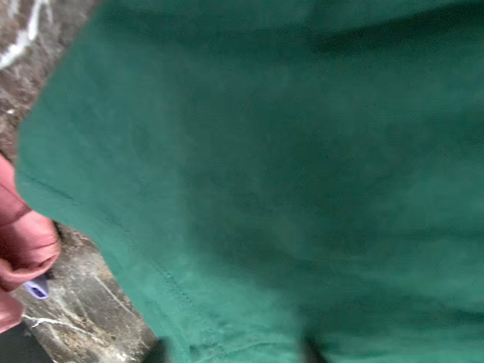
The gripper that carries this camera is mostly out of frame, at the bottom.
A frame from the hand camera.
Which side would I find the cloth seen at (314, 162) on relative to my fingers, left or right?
right

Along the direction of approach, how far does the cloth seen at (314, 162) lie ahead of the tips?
approximately 0.8 cm

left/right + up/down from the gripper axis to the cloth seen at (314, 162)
2.5 cm right; 6.6 cm up

